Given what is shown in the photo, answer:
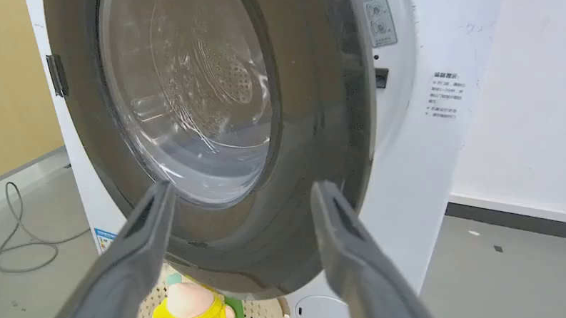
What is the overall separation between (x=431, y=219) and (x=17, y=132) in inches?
46.80

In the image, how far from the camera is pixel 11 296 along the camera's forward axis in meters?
0.682

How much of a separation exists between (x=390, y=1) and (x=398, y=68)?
0.067m

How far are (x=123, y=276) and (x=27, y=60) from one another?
1257 mm

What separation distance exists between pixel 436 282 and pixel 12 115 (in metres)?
1.258

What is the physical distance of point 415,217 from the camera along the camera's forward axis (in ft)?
1.456

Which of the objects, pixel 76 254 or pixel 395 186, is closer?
pixel 395 186

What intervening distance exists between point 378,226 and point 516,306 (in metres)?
0.479

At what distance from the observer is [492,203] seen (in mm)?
937

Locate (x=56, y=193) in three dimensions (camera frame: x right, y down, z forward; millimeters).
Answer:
(-748, 113, 1060)

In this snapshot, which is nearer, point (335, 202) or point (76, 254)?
point (335, 202)

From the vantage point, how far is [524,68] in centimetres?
80.0

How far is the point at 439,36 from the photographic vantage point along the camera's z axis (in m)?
0.354

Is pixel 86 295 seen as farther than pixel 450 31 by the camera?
No

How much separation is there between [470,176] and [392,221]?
1.885ft

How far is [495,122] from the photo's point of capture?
0.859m

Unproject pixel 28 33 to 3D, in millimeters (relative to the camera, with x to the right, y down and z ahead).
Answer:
(-788, -395, 991)

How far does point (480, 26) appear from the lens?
13.48 inches

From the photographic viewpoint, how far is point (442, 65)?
1.195 feet

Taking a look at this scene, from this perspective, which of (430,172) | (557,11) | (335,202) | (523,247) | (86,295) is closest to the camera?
(86,295)

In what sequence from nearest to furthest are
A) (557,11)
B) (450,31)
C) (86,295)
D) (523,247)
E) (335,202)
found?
(86,295) → (335,202) → (450,31) → (557,11) → (523,247)

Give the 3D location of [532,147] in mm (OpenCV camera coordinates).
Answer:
(563, -26, 859)

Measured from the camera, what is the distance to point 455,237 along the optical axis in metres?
0.919
